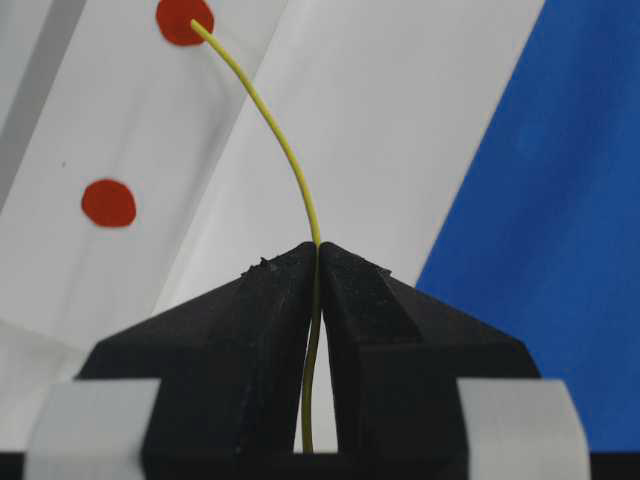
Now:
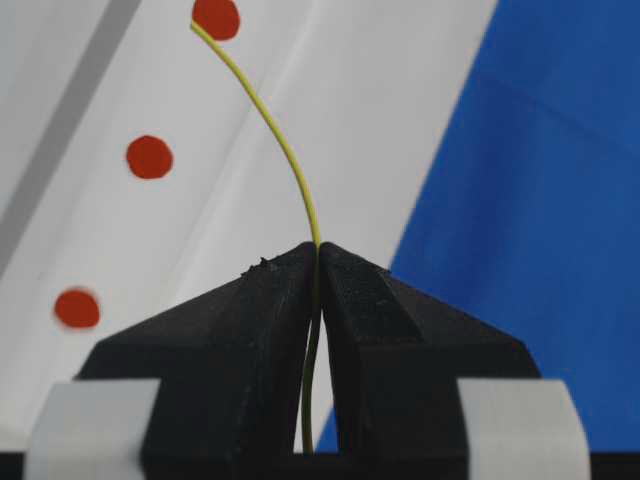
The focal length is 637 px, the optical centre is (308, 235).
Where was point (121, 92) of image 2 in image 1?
out of view
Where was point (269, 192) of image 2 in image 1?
[331, 65]
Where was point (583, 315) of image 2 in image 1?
out of view
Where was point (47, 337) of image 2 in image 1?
[76, 237]
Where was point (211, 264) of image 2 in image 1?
[263, 152]
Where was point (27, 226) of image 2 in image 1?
[44, 105]
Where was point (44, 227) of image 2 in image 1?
[64, 107]
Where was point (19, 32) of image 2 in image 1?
out of view
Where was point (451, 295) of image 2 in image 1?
[543, 189]
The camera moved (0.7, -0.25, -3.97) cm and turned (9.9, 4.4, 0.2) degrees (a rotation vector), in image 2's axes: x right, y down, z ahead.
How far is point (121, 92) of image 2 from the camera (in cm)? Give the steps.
Match in image 1: out of view, so can't triangulate
Estimated depth: about 22.3 cm
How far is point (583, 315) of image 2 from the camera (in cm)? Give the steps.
Match in image 1: out of view, so can't triangulate
Estimated depth: about 31.7 cm
